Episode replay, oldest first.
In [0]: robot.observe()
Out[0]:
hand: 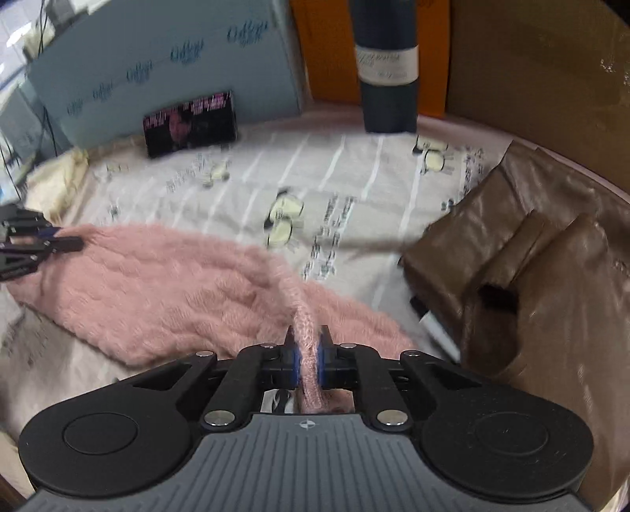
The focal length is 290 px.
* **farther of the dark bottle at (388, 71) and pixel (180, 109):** Pixel (180, 109)
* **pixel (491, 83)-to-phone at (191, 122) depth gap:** 110 mm
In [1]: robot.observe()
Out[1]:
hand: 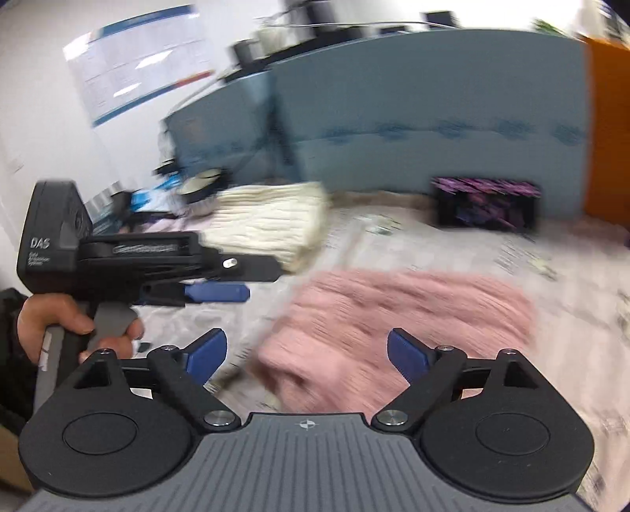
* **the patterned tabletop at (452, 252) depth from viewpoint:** 306 mm
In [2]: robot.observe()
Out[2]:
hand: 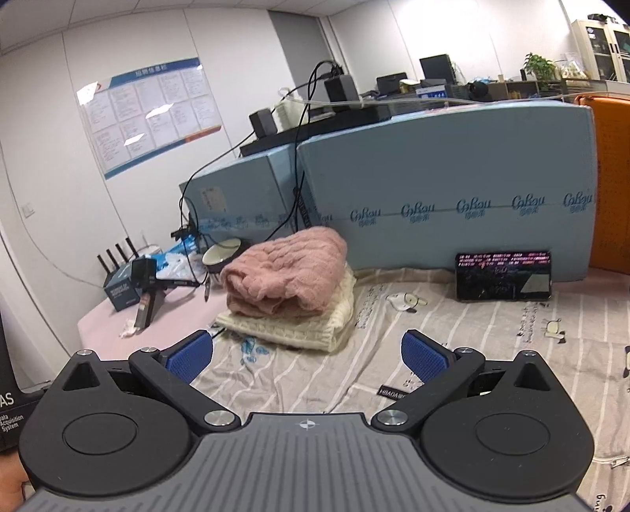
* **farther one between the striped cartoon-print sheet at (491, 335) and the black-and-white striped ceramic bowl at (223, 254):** The black-and-white striped ceramic bowl
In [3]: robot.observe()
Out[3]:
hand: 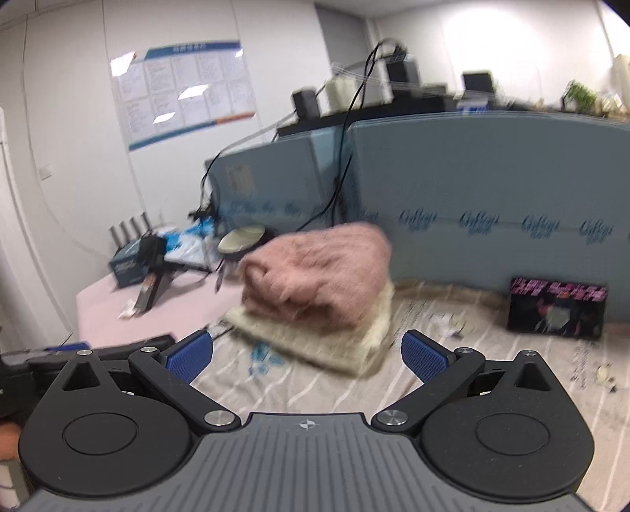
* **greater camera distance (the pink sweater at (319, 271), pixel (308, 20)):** Pixel (308, 20)
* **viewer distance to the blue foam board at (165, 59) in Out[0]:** 294 mm
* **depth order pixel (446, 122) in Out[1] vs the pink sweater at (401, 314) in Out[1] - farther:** Pixel (446, 122) in Out[1]
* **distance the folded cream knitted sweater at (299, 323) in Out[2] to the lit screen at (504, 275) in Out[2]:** 326 mm
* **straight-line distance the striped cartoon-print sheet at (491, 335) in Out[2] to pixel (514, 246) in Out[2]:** 148 mm
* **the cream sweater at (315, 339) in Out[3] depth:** 361 mm
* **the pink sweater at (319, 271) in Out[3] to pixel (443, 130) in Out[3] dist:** 240 mm
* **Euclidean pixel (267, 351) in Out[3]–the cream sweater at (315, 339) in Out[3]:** 75 mm
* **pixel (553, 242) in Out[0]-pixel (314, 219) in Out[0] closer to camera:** Pixel (553, 242) in Out[0]
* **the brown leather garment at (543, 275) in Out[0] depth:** 126 mm
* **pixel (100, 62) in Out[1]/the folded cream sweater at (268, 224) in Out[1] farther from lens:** Pixel (100, 62) in Out[1]
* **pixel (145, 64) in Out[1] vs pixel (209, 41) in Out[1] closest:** Pixel (145, 64) in Out[1]
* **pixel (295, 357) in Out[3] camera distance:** 376 mm
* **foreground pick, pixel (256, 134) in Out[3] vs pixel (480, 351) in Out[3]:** Pixel (480, 351) in Out[3]
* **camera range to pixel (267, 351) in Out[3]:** 389 mm
